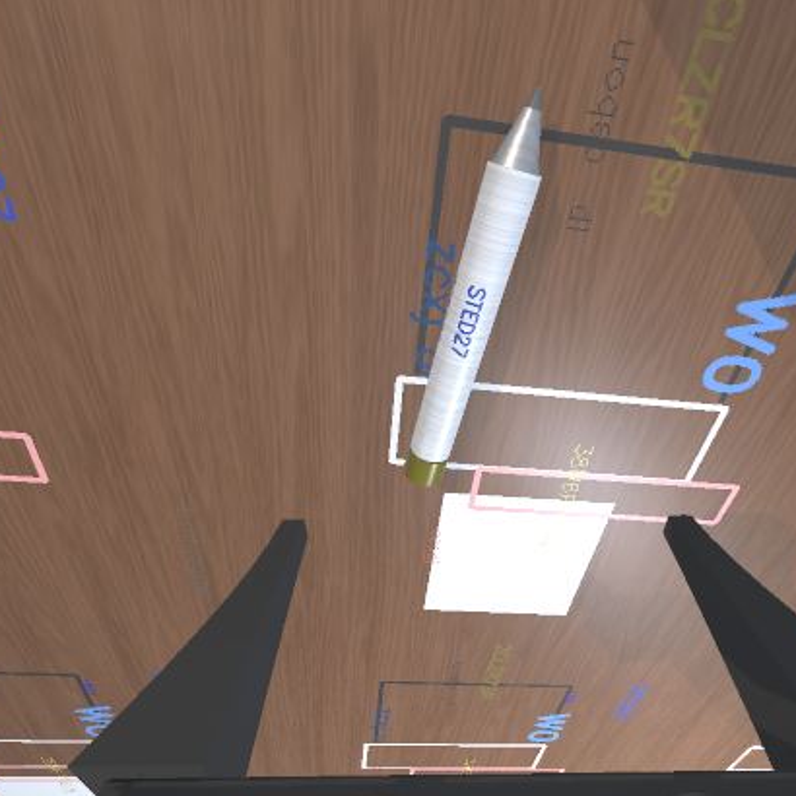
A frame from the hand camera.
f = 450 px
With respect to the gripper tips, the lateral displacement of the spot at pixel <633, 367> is 0.072 m to the right.
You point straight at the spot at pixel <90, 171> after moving 0.121 m to the left and 0.062 m up.
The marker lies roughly 0.084 m from the fingertips.
